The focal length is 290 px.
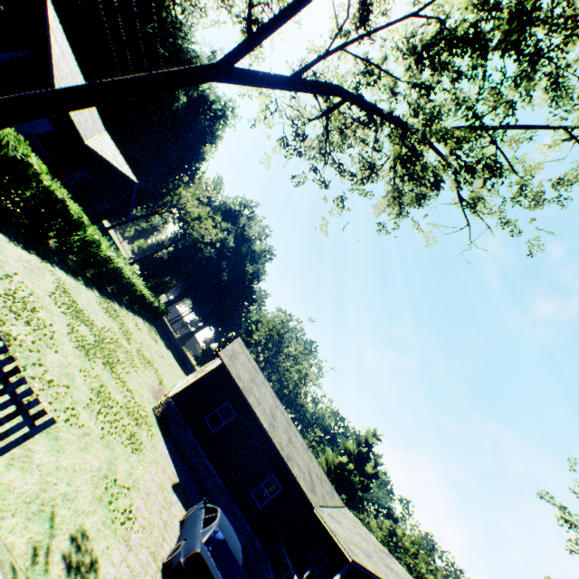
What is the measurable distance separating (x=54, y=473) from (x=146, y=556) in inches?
137

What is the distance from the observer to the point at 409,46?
1047 cm

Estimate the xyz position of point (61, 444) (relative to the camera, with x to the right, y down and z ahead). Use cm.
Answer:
(-535, 365, 681)

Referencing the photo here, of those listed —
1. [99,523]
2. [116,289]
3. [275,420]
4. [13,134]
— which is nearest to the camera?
[99,523]

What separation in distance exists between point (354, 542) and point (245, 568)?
5.83 meters

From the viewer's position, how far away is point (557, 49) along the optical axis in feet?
22.9

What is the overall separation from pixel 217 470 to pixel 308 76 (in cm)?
2180

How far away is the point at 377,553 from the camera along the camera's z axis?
15641 millimetres

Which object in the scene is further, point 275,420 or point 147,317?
point 147,317

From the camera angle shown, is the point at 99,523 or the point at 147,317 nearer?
the point at 99,523

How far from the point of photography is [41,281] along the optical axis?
11.5 meters

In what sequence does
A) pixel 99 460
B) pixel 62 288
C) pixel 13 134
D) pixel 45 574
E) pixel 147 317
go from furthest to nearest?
pixel 147 317 > pixel 62 288 > pixel 13 134 > pixel 99 460 > pixel 45 574

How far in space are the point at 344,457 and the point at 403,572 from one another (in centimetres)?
4202

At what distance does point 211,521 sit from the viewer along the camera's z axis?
8930mm

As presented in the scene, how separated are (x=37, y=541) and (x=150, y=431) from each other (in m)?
9.32

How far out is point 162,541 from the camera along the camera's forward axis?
28.2 ft

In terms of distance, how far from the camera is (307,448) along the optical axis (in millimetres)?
22250

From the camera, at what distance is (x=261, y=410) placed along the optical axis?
17.4 meters

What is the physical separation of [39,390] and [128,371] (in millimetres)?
9045

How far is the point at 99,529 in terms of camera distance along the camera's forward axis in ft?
20.7

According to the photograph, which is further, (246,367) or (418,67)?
(246,367)

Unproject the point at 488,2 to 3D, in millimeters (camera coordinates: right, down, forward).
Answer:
(5927, -8534, 8602)

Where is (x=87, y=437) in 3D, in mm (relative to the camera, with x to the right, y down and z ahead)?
(-5615, 4107, 8039)
